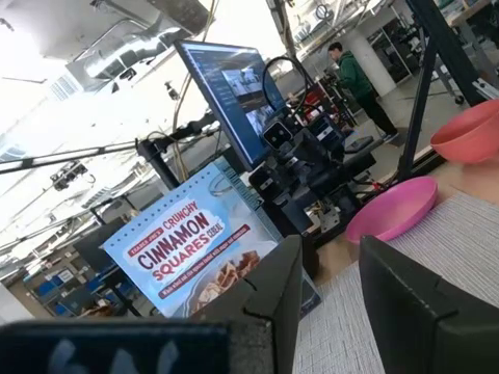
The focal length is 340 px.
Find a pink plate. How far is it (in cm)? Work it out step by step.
Pixel: (395, 211)
Edge pixels: (351, 240), (435, 184)
Size in the image = sqrt((435 - 351)**2 + (240 - 184)**2) = 101 px
True size ~ 18.5 cm
Distance = focal length * true size / size in the image = 340 * 18.5 / 101 = 62.3 cm
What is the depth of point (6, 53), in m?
2.810
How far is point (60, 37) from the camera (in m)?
3.041
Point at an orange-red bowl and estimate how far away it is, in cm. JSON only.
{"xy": [469, 140], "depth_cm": 58.0}
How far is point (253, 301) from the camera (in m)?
0.064
